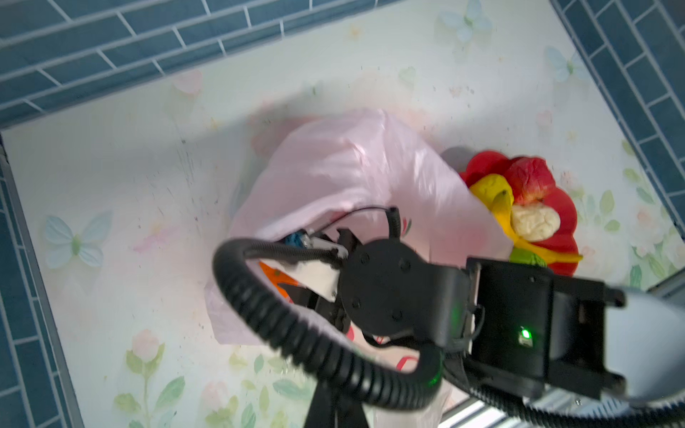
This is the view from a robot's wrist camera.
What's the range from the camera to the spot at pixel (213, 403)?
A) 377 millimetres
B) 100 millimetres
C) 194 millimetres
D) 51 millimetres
A

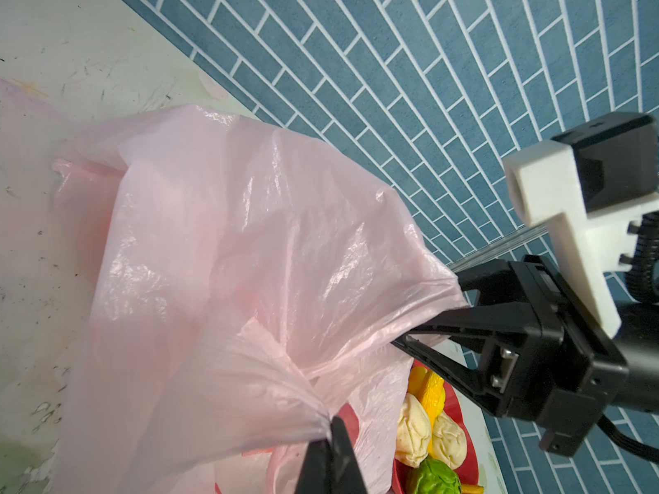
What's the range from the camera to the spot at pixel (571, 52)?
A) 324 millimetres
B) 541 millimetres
B

